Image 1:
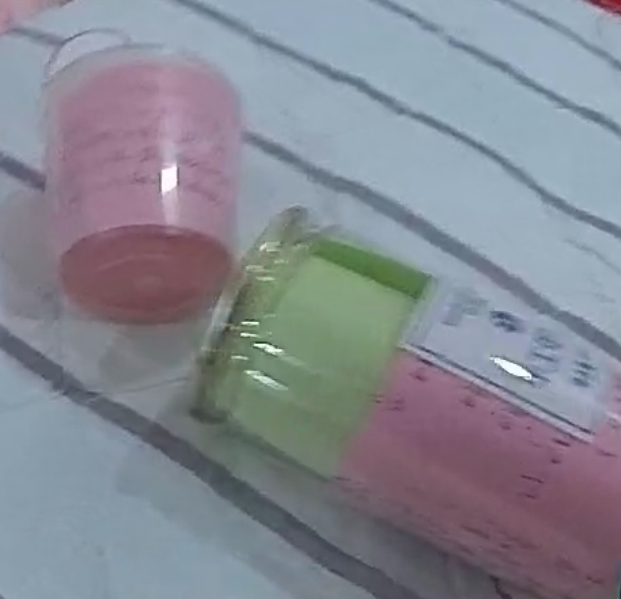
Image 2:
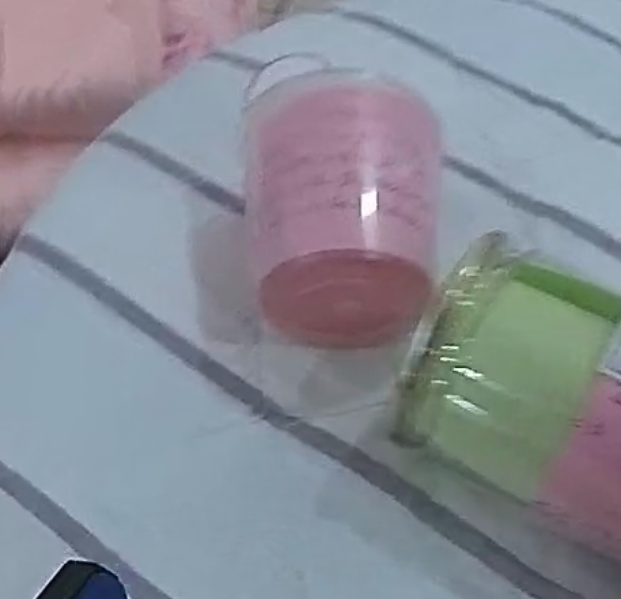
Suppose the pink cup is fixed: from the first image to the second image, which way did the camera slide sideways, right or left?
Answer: Left
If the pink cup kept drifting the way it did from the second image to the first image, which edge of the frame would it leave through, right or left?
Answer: Left
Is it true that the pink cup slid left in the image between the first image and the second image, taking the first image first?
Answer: No
